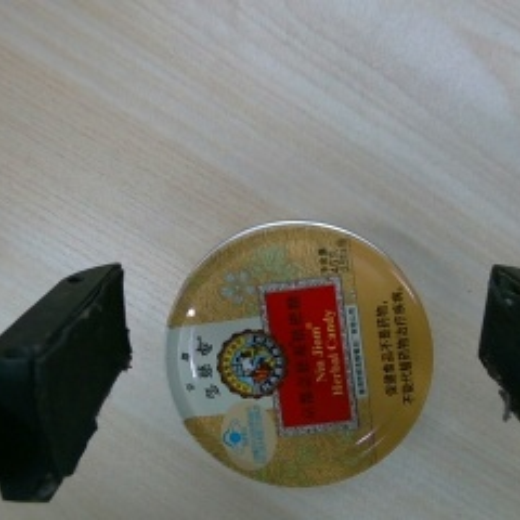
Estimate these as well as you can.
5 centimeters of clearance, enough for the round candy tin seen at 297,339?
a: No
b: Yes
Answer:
a
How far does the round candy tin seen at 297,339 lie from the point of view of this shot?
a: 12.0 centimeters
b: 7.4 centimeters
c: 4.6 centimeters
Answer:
a
